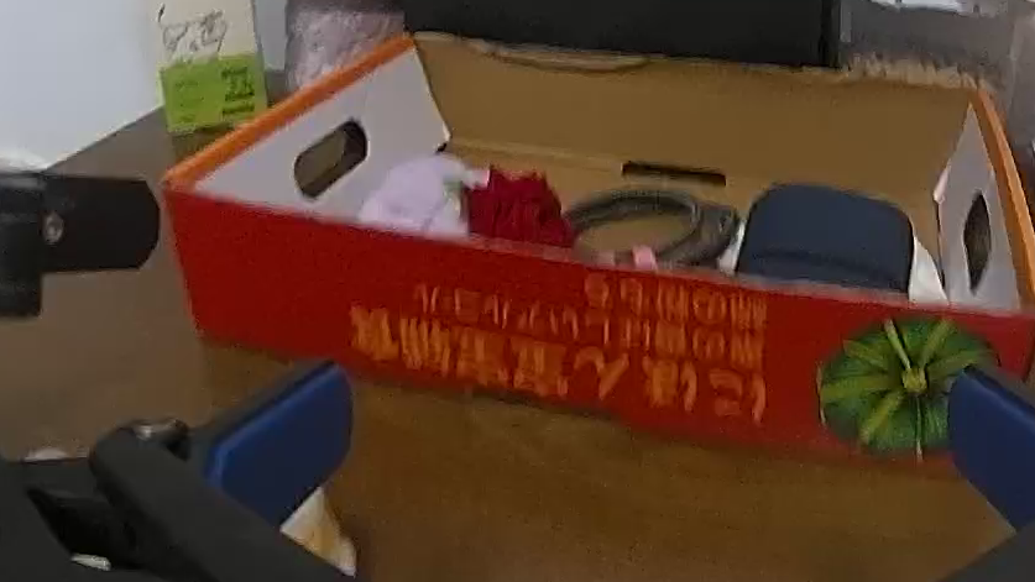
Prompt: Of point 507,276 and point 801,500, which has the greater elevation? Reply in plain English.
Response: Point 507,276 is higher.

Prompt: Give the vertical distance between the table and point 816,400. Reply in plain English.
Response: Its height is 2.8 centimetres.

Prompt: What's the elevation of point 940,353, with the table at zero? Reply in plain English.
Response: Its height is 5.2 centimetres.

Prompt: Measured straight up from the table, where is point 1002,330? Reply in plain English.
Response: Its height is 6.3 centimetres.

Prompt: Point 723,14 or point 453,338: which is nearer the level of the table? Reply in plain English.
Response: Point 453,338 is lower.

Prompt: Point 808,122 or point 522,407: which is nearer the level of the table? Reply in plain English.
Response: Point 522,407 is lower.

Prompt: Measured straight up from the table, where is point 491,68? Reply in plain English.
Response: Its height is 5.6 centimetres.

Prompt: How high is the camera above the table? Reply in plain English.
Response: It's 20.9 centimetres up.

